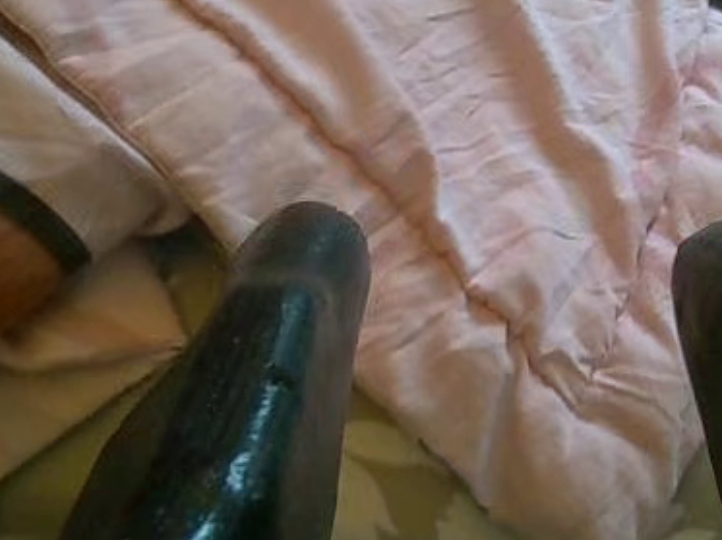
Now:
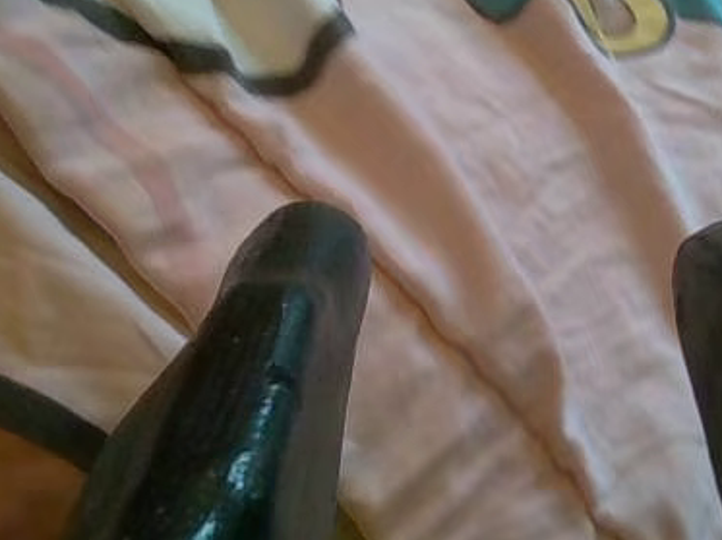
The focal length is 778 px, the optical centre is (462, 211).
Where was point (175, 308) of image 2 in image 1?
[89, 97]
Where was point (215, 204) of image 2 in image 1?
[125, 21]
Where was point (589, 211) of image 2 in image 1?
[467, 54]
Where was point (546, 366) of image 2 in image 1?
[421, 162]
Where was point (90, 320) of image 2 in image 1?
[15, 102]
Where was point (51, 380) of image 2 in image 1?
out of view
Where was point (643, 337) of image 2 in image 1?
[515, 157]
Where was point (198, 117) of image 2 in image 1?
out of view
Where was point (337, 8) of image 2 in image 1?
out of view
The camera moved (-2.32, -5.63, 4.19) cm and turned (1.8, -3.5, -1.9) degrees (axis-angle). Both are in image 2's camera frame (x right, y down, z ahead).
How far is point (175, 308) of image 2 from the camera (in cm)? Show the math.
Same point in image 1: (89, 97)
Lens distortion: small
Without the rotation = (89, 97) rotated by (-1.8, 3.5, 1.9) degrees = (151, 113)
Disparity in y = 113 − 308 = -195 px
Pixels from centre = 113 − 211 = -98 px
Depth = (focal length × move down − pixels from centre × move ahead) ÷ disparity = (778 × (-5.63) − (-98) × 4.19) ÷ (-195) = (-4380.14 − (-410.62)) ÷ (-195) = -3969.52 ÷ (-195) = 20.4 cm
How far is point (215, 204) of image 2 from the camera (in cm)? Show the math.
Same point in image 1: (125, 21)
Lens distortion: small
Without the rotation = (125, 21) rotated by (-1.8, 3.5, 1.9) degrees = (188, 41)
Disparity in y = 41 − 204 = -163 px
Pixels from centre = 41 − 211 = -170 px
Depth = (focal length × move down − pixels from centre × move ahead) ÷ disparity = (778 × (-5.63) − (-170) × 4.19) ÷ (-163) = (-4380.14 − (-712.3)) ÷ (-163) = -3667.84 ÷ (-163) = 22.5 cm
